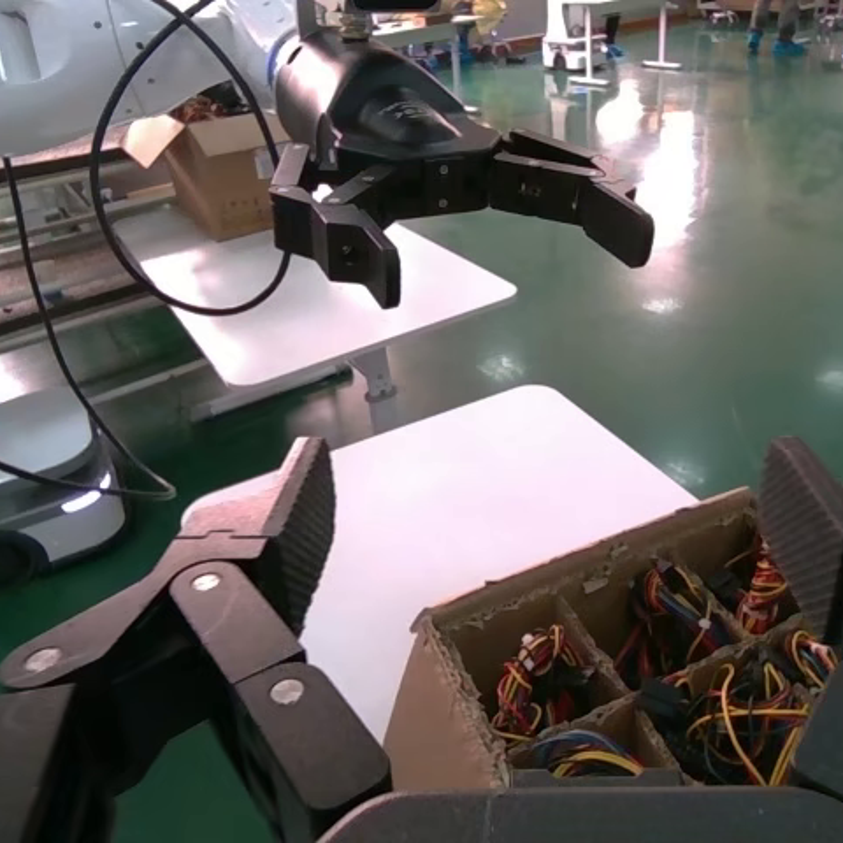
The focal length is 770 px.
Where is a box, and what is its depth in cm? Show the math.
Position in the image: (213, 150)
Endpoints: (197, 123), (199, 226)
Span in the image = √((199 − 197)² + (226 − 123)²) = 103 px
True span ≈ 23.5 cm
Depth = focal length × true span ÷ span in the image = 770 × 23.5 ÷ 103 = 175.7 cm
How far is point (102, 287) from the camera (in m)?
2.13
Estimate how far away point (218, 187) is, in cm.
165.6
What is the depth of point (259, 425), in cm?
217.8
